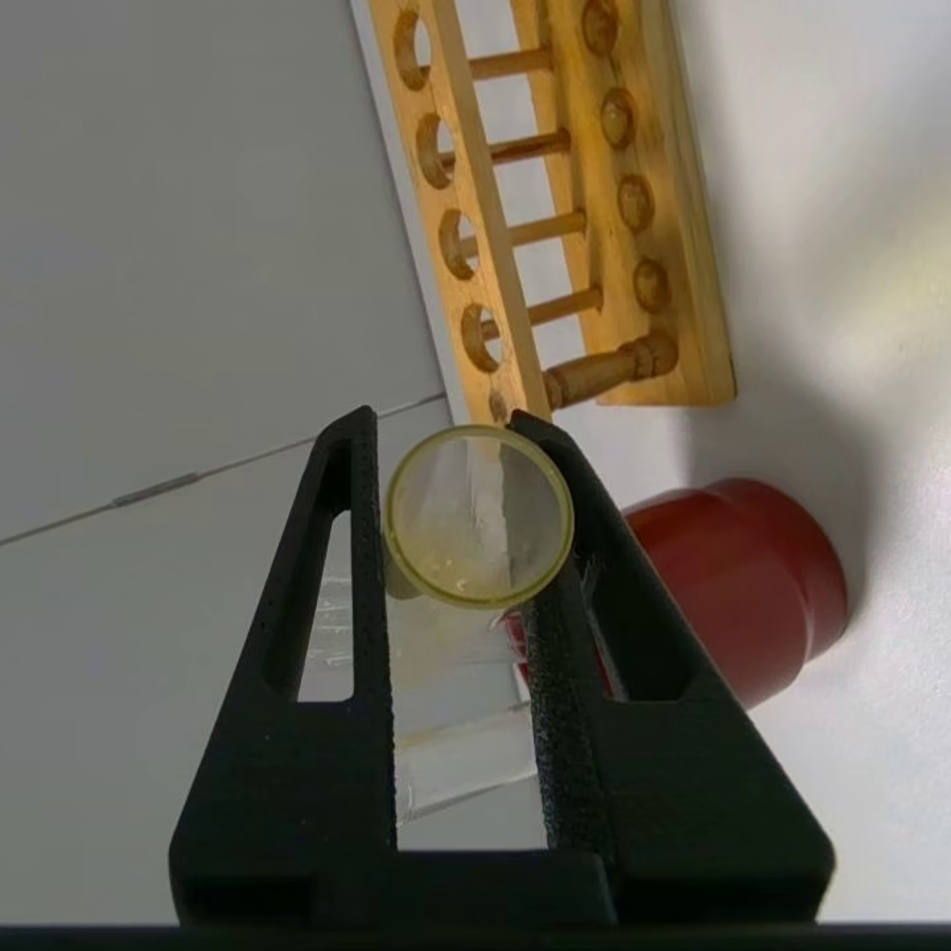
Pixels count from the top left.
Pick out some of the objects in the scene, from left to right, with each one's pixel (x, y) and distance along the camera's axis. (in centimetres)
- wooden test tube rack: [643, 322], 30.9 cm
- red container: [760, 583], 26.6 cm

